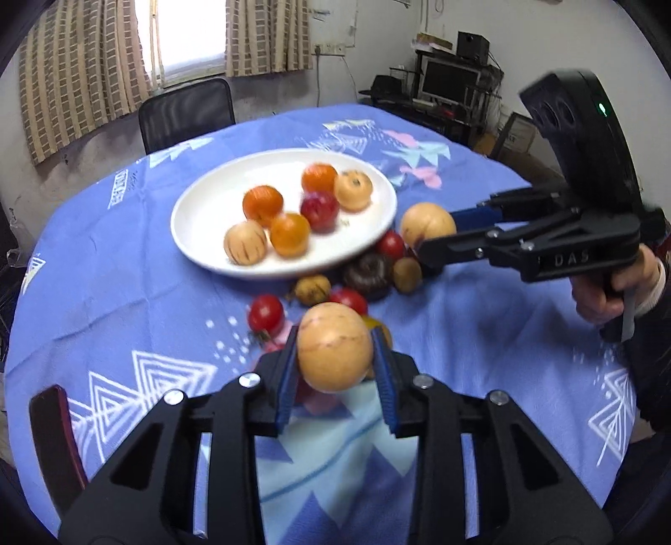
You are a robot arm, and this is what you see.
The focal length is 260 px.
When you look at this picture and think about how far things are from the camera, which would you say is nearer, the tan round fruit located at (334, 347) or pixel (173, 334)? Answer: The tan round fruit located at (334, 347)
please estimate depth for pixel (534, 256)
Use centimeters. Round it. Don't use digits. Answer: Nine centimetres
Can you tell how far pixel (333, 478) is from the camera in centimeters? Round it. Don't use digits. Answer: Eleven centimetres
Now find how far the tan round fruit located at (334, 347) is from pixel (355, 83). Use centimeters. Round it. Don't use digits. Answer: One hundred seventy-nine centimetres
Verify: pixel (397, 110) has smaller depth from the camera than pixel (258, 216). (Y/N) Answer: N
Estimate how far pixel (455, 290) lies from pixel (173, 334) in the physical scene. Use centimeters. Round it. Don't use digits. Answer: Twenty-five centimetres
distance from pixel (333, 478) to pixel (534, 256) in centimeters? Round it. Don't use digits. Answer: Sixteen centimetres
Where along the depth axis is pixel (355, 83), counting from the camera in centimeters? Round it. Don't use digits. Answer: One hundred thirty-eight centimetres
